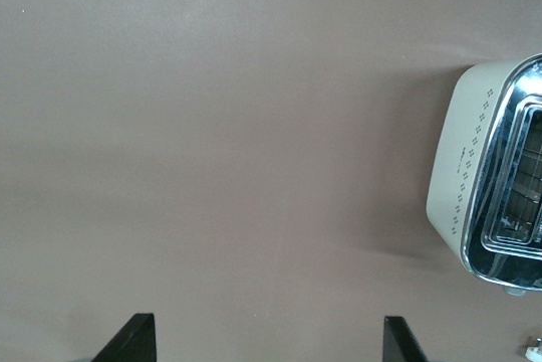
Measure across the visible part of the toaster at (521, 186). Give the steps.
Actual size ≈ 25.3 cm
Opposite edges: (521, 61), (521, 294)
Size in the image = 294 − 61 = 233 px
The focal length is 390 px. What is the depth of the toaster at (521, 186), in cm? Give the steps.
Depth = focal length × actual size ÷ size in the image = 390 × 25.3 ÷ 233 = 42.3 cm
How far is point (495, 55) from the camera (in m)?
0.540
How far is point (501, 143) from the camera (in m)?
0.392
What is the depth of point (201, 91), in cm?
57.7
